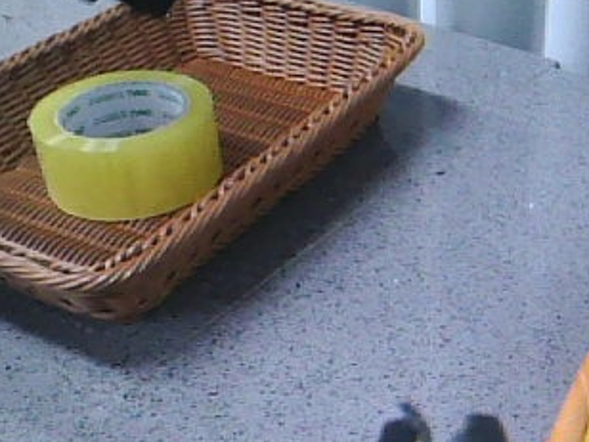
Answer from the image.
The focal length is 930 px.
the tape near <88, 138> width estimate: 10.5 cm
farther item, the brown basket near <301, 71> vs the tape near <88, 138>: the brown basket
